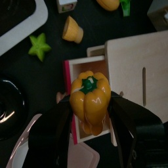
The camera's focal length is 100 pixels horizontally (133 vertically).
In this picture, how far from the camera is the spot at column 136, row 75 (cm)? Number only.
20.9
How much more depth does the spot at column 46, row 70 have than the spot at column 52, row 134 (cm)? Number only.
18.1
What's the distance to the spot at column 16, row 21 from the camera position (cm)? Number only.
19.4
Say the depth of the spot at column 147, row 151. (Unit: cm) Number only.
6.7
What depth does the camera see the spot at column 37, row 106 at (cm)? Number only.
25.3
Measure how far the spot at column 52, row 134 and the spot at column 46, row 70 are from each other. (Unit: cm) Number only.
20.1
